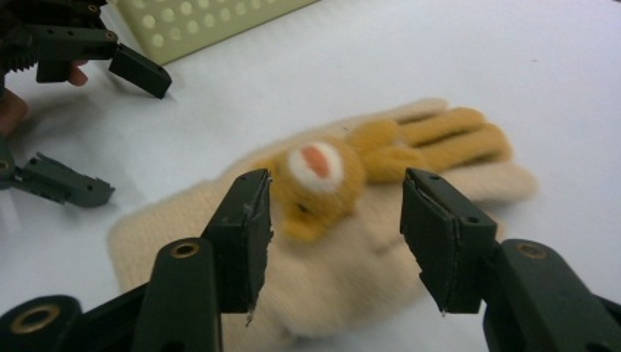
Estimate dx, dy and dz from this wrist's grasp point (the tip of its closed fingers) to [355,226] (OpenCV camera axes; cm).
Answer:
(1.3, 1.8, 3.9)

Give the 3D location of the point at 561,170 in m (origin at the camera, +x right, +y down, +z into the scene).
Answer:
(0.146, -0.003, 0.184)

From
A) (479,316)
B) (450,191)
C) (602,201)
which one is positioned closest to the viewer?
(450,191)

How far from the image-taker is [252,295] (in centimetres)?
7.5

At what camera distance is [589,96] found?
21.7 centimetres

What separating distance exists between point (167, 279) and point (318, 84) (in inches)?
8.09

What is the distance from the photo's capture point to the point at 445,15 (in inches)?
11.34

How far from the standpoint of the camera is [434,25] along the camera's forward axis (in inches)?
11.00

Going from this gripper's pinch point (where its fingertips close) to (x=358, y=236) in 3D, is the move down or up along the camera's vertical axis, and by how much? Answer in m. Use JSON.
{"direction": "down", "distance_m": 0.022}

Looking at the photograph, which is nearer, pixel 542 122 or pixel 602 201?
pixel 602 201

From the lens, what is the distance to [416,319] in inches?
5.61

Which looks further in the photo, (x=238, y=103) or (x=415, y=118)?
(x=238, y=103)

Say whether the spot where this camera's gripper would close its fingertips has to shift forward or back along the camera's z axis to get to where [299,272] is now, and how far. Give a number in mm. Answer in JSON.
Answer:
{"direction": "forward", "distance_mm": 25}

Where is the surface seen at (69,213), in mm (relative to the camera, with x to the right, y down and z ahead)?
(-143, 22, 187)

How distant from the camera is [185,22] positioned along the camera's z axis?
0.839 feet

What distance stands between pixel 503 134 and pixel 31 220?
0.281 metres

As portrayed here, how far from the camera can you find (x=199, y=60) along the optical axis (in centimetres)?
26.9

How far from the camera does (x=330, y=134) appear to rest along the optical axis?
203 mm

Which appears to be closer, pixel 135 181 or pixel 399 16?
pixel 135 181

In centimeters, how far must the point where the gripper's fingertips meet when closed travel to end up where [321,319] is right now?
6.0

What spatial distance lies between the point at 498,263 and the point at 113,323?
0.258 feet

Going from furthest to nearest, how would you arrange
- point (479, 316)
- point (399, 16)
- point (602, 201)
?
1. point (399, 16)
2. point (602, 201)
3. point (479, 316)

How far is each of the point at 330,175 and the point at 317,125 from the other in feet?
0.262

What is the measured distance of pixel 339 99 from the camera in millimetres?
231

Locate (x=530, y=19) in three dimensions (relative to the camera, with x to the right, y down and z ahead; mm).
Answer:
(193, -136, 276)

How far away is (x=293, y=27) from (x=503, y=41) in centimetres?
17.8

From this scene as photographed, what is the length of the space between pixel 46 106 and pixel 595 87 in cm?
40.4
